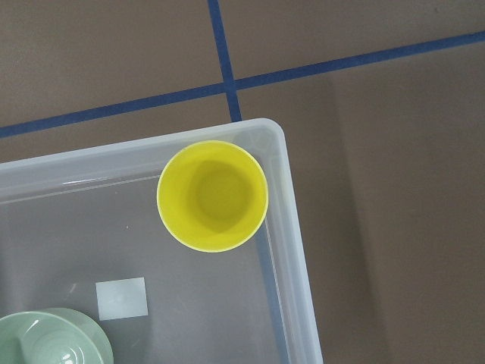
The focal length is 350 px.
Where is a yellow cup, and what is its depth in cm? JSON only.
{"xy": [211, 196], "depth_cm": 30.4}
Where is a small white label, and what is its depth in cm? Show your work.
Pixel: (120, 297)
Edges: (97, 302), (146, 296)
Apparent size = sqrt((146 - 97)^2 + (302 - 296)^2) = 49 px
Real size: about 4.5 cm
Distance = focal length * real size / apparent size = 350 * 4.5 / 49 = 32.1 cm
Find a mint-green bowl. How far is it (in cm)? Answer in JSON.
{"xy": [49, 337], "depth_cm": 31.7}
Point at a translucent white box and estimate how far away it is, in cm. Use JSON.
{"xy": [295, 250], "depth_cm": 29.2}
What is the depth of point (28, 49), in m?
0.331
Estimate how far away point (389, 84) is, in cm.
32.8
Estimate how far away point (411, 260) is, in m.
0.322
